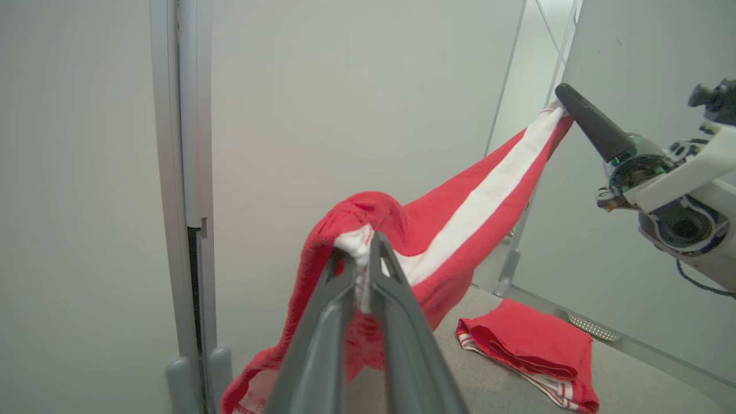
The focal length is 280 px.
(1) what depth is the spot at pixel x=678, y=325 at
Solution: ~73.6 cm.
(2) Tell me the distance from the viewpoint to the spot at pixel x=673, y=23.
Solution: ~64.8 cm.
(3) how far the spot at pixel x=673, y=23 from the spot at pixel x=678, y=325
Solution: ~80.3 cm.
